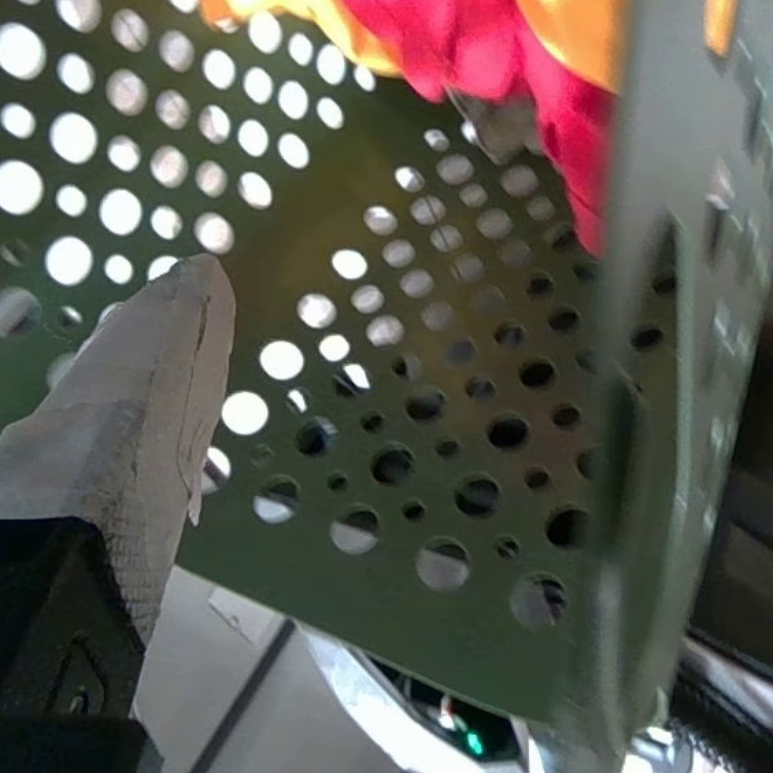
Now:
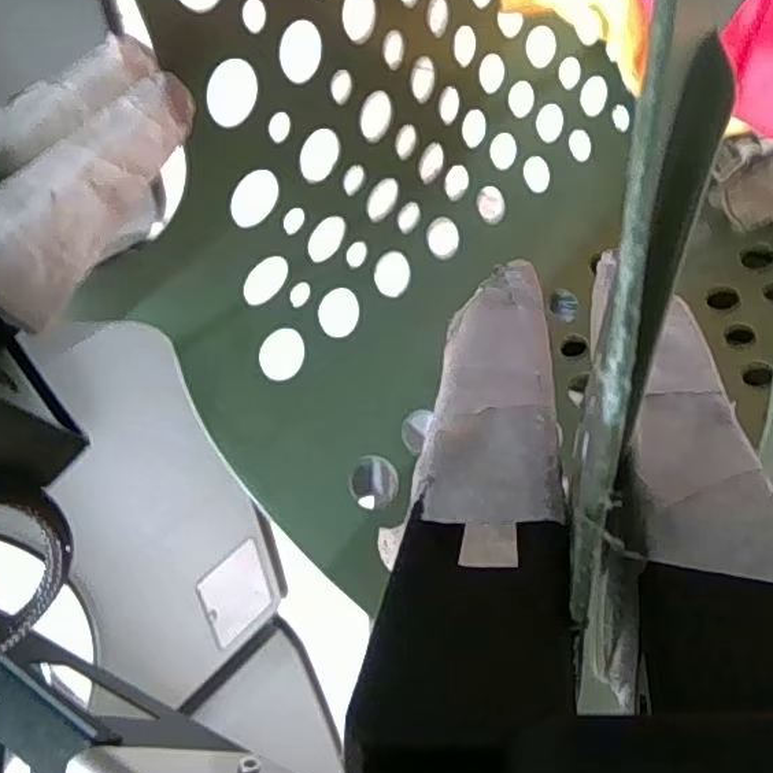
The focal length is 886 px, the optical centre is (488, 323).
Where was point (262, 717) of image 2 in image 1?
[317, 704]
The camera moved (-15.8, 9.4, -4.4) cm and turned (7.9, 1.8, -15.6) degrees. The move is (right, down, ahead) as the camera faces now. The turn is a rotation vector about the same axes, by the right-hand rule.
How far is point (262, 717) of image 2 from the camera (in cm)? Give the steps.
Match in image 1: (317, 704)
Lens distortion: small
Without the rotation = (317, 704) rotated by (-7.9, -1.8, 15.6) degrees = (154, 791)
Disparity in x = 154 - 262 = -108 px
Pixels from centre = 154 - 488 = -334 px
Depth = (focal length * move right - pixels from centre * move ahead) / disparity = (886 * (-15.8) - (-334) * (-4.4)) / (-108) = (-13998.8 - 1469.6) / (-108) = -15468.4 / (-108) = 143.2 cm
